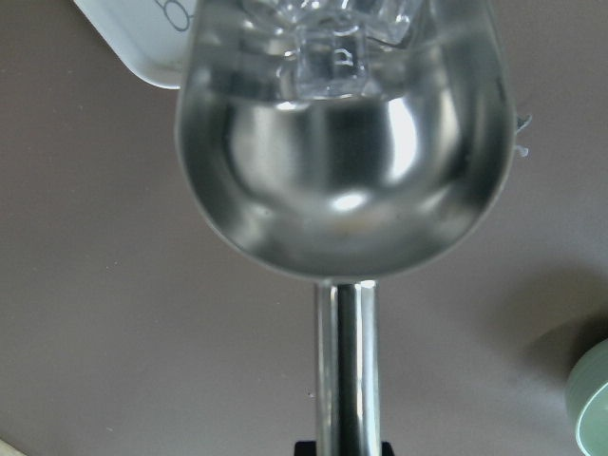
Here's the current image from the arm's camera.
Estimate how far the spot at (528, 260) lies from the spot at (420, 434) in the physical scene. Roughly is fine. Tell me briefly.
Going straight from the spot at (420, 434) to the spot at (528, 260) covers 0.20 m.
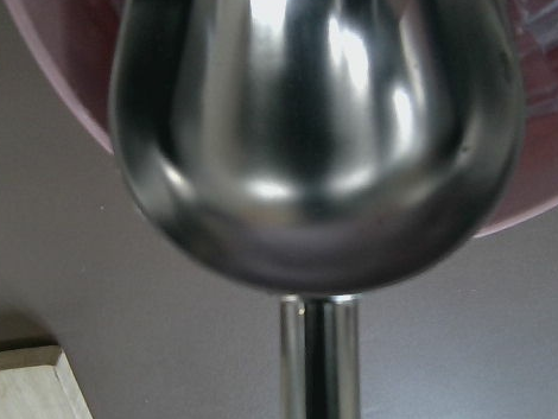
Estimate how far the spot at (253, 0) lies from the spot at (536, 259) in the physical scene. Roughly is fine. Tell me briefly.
Going straight from the spot at (536, 259) to the spot at (253, 0) covers 0.24 m.
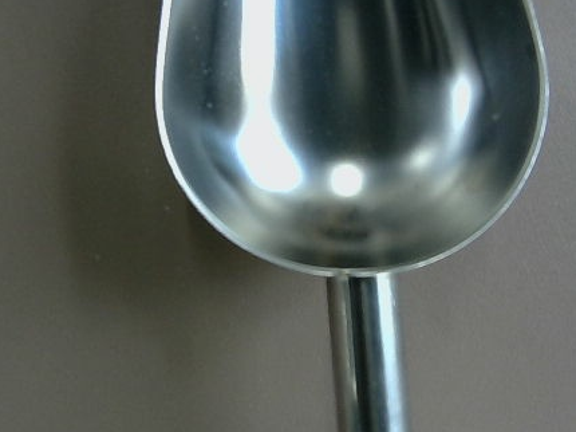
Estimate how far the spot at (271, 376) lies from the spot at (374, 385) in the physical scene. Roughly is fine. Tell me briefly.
Going straight from the spot at (374, 385) to the spot at (271, 376) covers 0.04 m.
